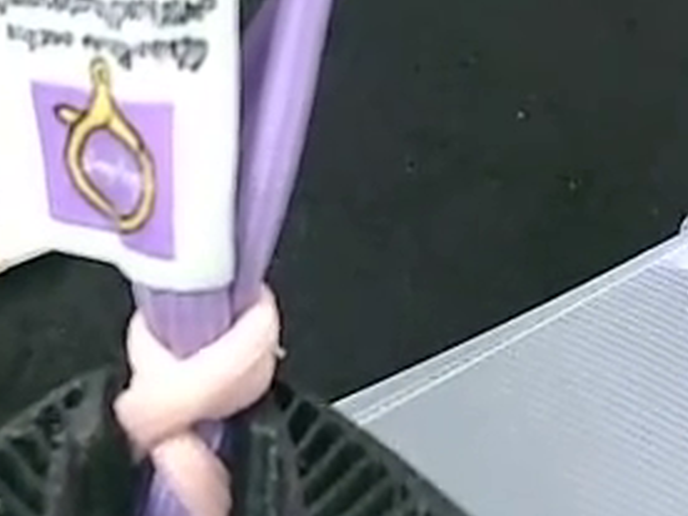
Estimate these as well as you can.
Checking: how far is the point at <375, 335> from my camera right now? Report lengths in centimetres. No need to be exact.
26 cm
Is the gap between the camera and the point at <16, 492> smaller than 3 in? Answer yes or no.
No
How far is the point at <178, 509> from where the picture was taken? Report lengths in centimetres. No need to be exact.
12 cm
